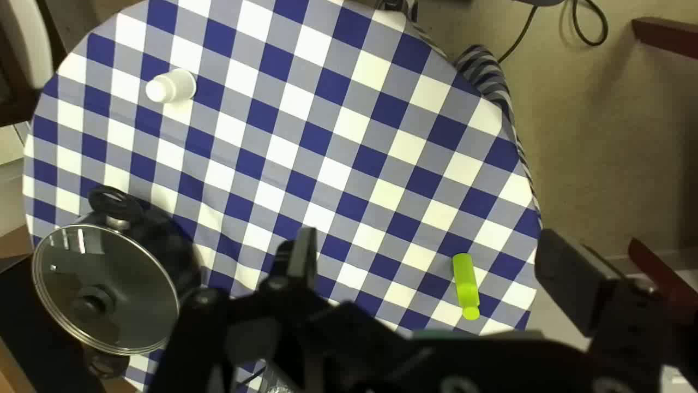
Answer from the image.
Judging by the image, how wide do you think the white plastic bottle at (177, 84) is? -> 0.04 m
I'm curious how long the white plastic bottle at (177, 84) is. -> 0.07 m
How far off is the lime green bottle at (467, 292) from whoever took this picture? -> 0.55 m
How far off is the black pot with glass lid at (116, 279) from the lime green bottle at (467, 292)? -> 0.52 m
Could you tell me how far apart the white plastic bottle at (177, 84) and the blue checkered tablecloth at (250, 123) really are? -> 0.11 m
